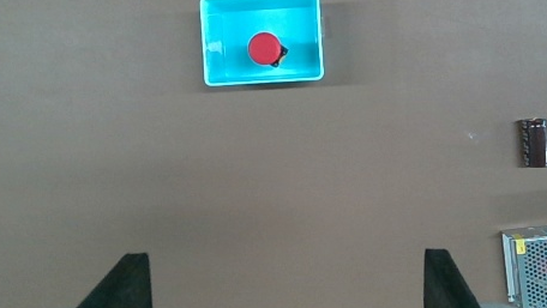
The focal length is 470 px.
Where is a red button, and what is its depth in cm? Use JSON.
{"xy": [263, 46], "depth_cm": 54.3}
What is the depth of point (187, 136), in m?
0.63
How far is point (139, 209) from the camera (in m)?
0.63
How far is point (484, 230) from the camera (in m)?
0.62
